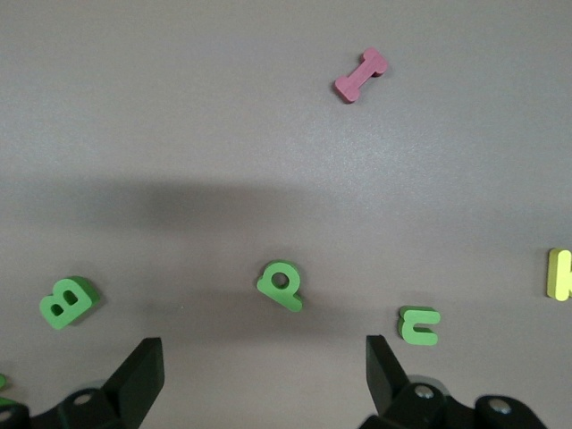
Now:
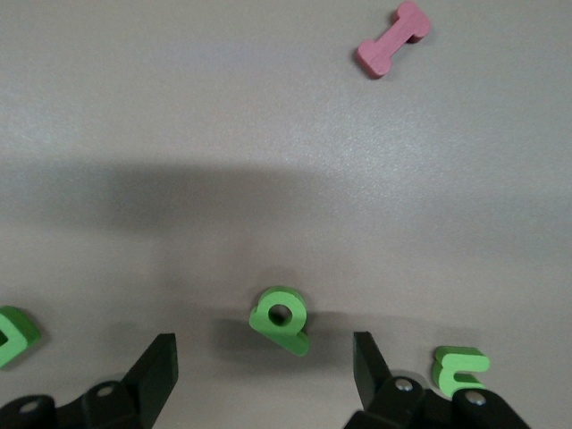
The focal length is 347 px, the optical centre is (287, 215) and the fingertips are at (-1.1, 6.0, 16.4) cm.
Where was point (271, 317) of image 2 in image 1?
[274, 281]
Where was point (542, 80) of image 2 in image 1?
[474, 103]
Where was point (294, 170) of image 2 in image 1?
[289, 172]
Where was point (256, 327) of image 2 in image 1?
[262, 290]
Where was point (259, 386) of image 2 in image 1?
[264, 336]
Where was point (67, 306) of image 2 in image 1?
[118, 278]
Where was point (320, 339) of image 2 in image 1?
[310, 299]
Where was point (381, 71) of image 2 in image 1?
[352, 98]
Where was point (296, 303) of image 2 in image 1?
[292, 272]
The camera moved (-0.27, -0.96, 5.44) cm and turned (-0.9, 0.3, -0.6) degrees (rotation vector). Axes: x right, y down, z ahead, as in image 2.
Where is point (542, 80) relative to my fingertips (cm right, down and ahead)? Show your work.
Match in image 1: (474, 103)
Lens distortion: small
With the camera's turn undone = (474, 103) rotated by (0.9, -0.3, 0.6) degrees = (474, 99)
Disparity in x = 474 - 542 = -68 px
Pixels from centre = 474 - 287 = 187 px
Depth = (focal length * move right - pixels from centre * move ahead) / disparity = (347 * (-0.27) - 187 * 5.44) / (-68) = (-93.69 - 1017.28) / (-68) = -1110.97 / (-68) = 16.3 cm
Right of the camera = (x - centre x) * depth / focal length = (542 - 287) * 16.3 / 347 = 12.0 cm
Down from the camera = (y - centre y) * depth / focal length = (80 - 215) * 16.3 / 347 = -6.3 cm
Offset = (right, down, depth) - fingertips = (12.0, -6.3, 16.3) - (-1.1, 6.0, 16.4) = (13.1, -12.3, -0.1) cm
Would the fingertips close on that exact spot? no
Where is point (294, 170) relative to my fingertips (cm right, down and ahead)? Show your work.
Match in image 1: (289, 172)
Lens distortion: small
With the camera's turn undone = (289, 172) rotated by (0.9, -0.3, 0.6) degrees = (288, 166)
Disparity in x = 288 - 294 = -6 px, too small to triangulate
Depth ~ 16.2 cm
Right of the camera = (x - centre x) * depth / focal length = (294 - 287) * 16.2 / 347 = 0.3 cm
Down from the camera = (y - centre y) * depth / focal length = (170 - 215) * 16.2 / 347 = -2.1 cm
Offset = (right, down, depth) - fingertips = (0.3, -2.1, 16.2) - (-1.1, 6.0, 16.4) = (1.4, -8.1, -0.2) cm
Would the fingertips close on that exact spot? no
